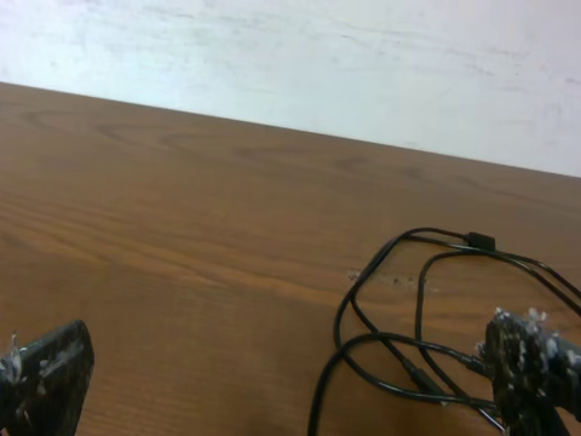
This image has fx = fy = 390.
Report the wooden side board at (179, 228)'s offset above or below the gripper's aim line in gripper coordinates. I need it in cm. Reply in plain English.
The gripper's vertical error to the wooden side board at (179, 228), expressed in its own frame, is 9.4 cm down.
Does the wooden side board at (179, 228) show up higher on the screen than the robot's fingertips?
Yes.
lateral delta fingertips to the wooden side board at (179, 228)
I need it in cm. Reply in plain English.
Measured left/right from the fingertips, the wooden side board at (179, 228) sits 9.7 cm to the left.
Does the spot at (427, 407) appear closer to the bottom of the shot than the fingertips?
Yes.
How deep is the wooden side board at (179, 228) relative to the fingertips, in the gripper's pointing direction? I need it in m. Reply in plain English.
The forward distance from the fingertips along the approach axis to the wooden side board at (179, 228) is 0.262 m.
